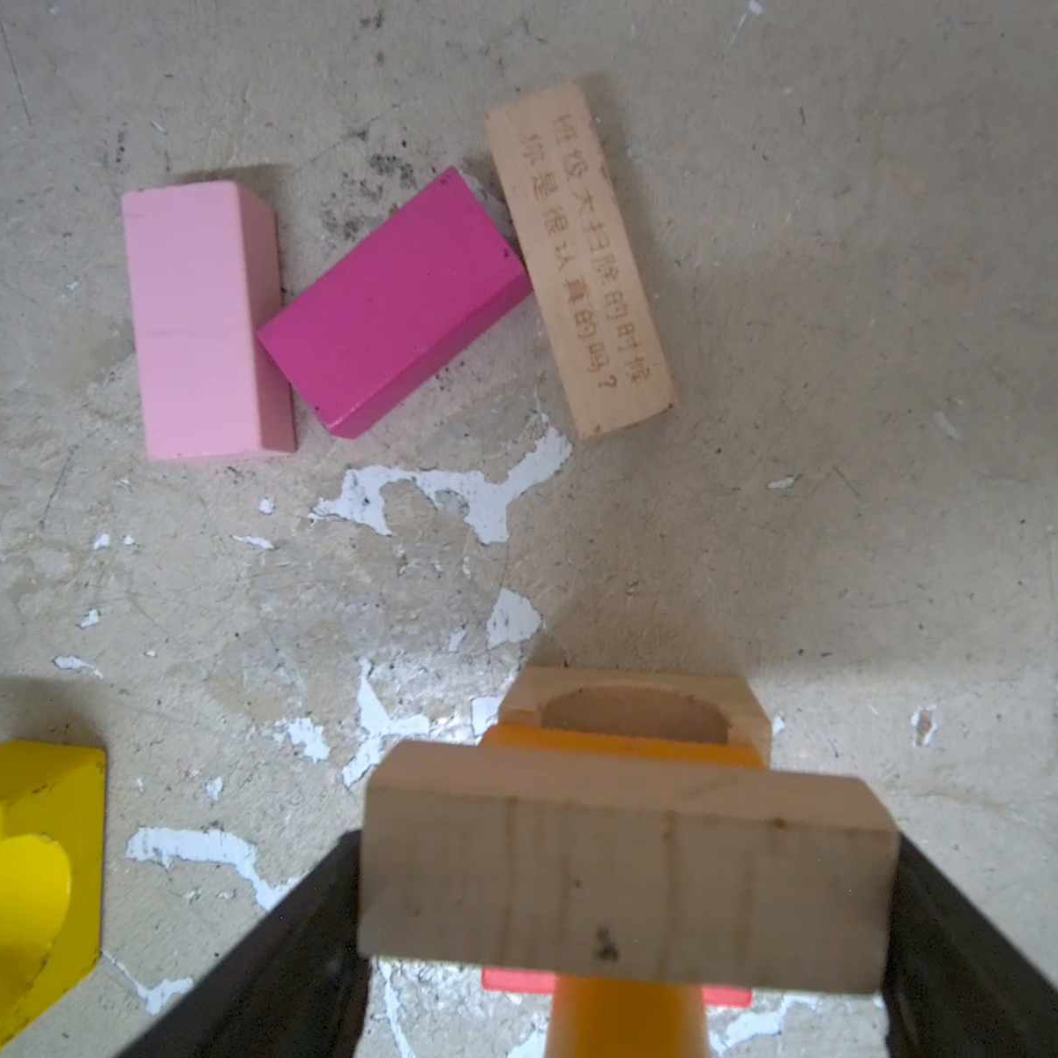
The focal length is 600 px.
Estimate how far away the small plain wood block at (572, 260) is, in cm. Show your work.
Real span ~ 2.4 cm
Opposite edges: (530, 274), (628, 244)
Span in the image = sqrt((628 - 530)**2 + (274 - 244)**2) = 102 px
Distance from the camera = focal length * real span / span in the image = 600 * 2.4 / 102 = 14.1 cm
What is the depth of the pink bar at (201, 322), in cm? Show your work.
Real span ~ 3.1 cm
Opposite edges: (134, 329), (270, 316)
Span in the image = sqrt((270 - 134)**2 + (329 - 316)**2) = 137 px
Distance from the camera = focal length * real span / span in the image = 600 * 3.1 / 137 = 13.6 cm
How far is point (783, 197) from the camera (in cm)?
15.1
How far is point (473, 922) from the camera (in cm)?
8.0
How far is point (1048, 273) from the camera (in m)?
0.150
